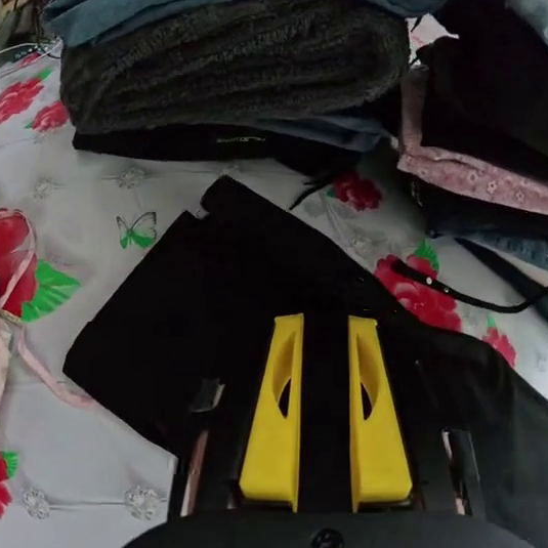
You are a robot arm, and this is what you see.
1. More than 400 millimetres between the camera and the surface at (x=103, y=500)? Yes or no?
No.
2. does the surface at (x=542, y=158) exceed 200 millimetres in distance from the camera
Yes or no?
Yes.
3. Estimate the distance that separates the surface at (x=141, y=127) and the surface at (x=509, y=120). Give it in millimeters. A rough figure will do.
479 millimetres.
4. Say the depth of the surface at (x=292, y=187). Give it in millimeters. A rough figure will do.
458 millimetres.
5. Give me the range from the camera to the surface at (x=141, y=127). Give it in millimeters. A rough figure will do.
387 millimetres.
6. How distant is the surface at (x=542, y=158) from the surface at (x=282, y=184), in millimeters? A rough figure will do.
374 millimetres.
7. Give me the difference in range between the surface at (x=282, y=184) and the surface at (x=89, y=341), the first being farther. Give it in millimeters. A rough figure will do.
157 millimetres.
8. Measure the surface at (x=103, y=500) to the surface at (x=89, y=341), straight line. Give it in millimeters. A rough figure will do.
179 millimetres.
